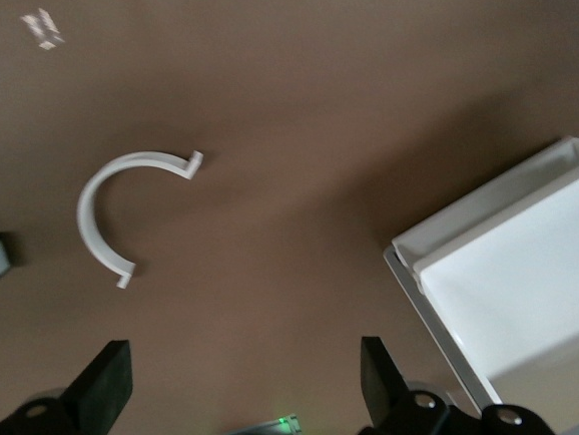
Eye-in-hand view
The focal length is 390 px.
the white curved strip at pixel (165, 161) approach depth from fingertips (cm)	26.4
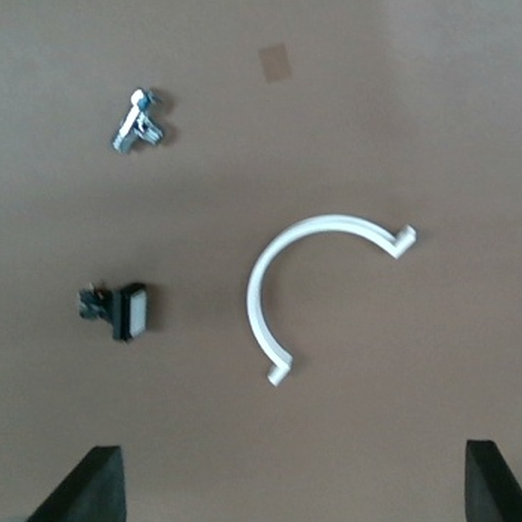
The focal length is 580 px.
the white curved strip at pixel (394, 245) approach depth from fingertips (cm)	35.6
